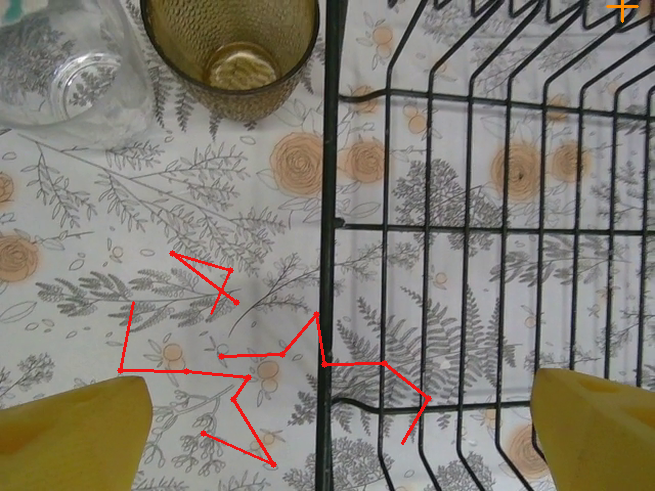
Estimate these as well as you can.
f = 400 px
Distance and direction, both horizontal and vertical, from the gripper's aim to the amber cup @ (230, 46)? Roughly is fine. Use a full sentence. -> The sideways and vertical offset from the gripper's axis to the amber cup @ (230, 46) is 6 centimetres left and 8 centimetres up.
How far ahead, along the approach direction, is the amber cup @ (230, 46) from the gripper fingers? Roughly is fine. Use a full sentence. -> In the gripper's forward direction, the gap from the tips to the amber cup @ (230, 46) measures 20 centimetres.
